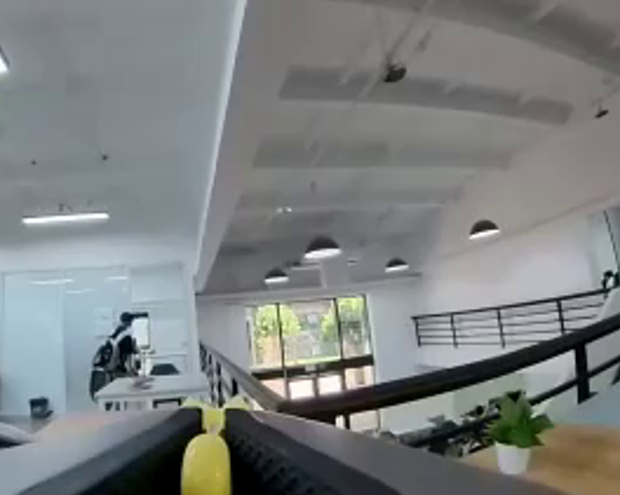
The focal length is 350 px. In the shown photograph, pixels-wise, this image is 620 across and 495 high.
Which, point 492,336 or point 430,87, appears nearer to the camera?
point 430,87

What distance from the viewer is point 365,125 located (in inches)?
193.36

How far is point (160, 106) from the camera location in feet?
11.613

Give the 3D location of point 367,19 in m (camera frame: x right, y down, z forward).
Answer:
(0.615, -2.065, 2.993)

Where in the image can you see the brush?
(207, 486)

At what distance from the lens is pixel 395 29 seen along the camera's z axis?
3.157 m

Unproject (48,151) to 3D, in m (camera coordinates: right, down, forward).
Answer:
(-3.386, -1.289, 3.730)

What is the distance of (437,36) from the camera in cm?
338.3

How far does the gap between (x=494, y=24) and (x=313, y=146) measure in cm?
289.9

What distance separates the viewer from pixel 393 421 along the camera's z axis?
863.6 cm

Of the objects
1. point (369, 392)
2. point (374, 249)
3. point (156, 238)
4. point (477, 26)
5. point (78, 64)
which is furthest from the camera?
point (374, 249)

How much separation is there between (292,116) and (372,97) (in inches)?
39.76

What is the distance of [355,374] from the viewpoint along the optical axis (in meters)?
7.691

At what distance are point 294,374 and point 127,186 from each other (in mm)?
4942

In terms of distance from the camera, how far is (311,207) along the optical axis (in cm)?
652.0

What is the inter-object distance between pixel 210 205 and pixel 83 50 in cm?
189.9

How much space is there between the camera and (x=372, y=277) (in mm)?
8267

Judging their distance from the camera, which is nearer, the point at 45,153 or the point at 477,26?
the point at 477,26
